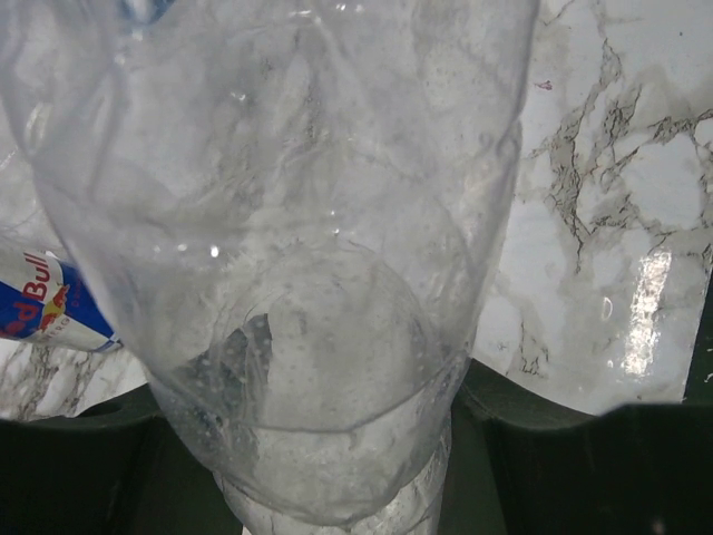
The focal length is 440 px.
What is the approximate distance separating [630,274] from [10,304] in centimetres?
32.9

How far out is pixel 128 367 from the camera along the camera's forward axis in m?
0.30

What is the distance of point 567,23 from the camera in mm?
289

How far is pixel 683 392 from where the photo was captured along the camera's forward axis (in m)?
0.21

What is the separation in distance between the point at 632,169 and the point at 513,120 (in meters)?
0.07

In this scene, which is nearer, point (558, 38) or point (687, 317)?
point (687, 317)

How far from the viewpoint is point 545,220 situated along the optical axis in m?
0.25

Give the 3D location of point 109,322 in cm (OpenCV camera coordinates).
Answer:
(-16.0, 3.2, 27.8)

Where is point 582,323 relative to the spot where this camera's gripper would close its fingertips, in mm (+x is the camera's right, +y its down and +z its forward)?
(125, 8, 82)

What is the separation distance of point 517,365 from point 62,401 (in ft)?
1.02

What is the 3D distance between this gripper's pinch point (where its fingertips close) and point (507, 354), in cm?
12.6

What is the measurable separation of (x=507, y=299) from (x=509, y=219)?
0.05 m

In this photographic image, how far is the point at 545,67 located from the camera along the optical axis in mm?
284

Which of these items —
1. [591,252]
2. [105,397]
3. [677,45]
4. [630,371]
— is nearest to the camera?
[630,371]

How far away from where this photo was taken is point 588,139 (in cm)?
26.1

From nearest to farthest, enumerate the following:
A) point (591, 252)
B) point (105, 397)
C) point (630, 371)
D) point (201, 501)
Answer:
point (201, 501)
point (630, 371)
point (591, 252)
point (105, 397)

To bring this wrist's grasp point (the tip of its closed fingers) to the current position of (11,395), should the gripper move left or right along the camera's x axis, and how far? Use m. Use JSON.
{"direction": "left", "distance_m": 0.255}

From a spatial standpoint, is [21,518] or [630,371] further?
[630,371]

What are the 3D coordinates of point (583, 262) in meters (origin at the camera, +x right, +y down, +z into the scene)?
(0.124, -0.006, 0.241)

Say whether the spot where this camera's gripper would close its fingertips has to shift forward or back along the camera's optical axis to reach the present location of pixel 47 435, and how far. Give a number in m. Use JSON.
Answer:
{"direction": "back", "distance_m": 0.105}

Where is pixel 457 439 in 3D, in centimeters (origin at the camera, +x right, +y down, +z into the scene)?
(1.9, 3.2, 8.3)

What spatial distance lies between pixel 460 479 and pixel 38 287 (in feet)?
0.84

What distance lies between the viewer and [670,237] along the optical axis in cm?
23.2

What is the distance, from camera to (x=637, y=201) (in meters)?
0.24

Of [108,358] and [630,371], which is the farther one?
[108,358]

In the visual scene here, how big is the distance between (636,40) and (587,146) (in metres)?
0.08

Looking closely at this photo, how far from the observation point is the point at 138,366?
30.0cm
